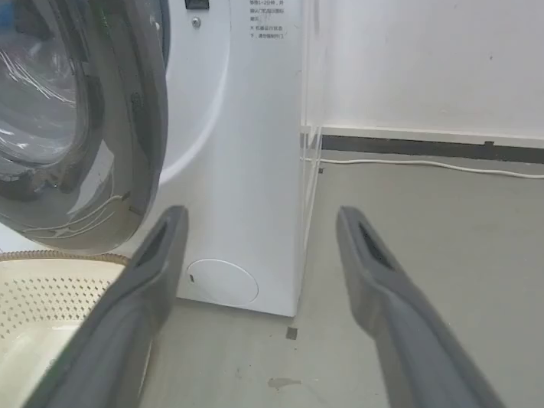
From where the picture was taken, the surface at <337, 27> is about 0.80 metres away.
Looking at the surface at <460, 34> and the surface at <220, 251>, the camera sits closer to the surface at <220, 251>.
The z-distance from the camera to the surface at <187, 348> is 0.59 metres.
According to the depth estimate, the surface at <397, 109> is 0.89 metres from the camera.
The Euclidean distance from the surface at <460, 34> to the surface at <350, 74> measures 0.23 metres.
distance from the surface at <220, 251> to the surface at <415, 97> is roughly 0.61 metres
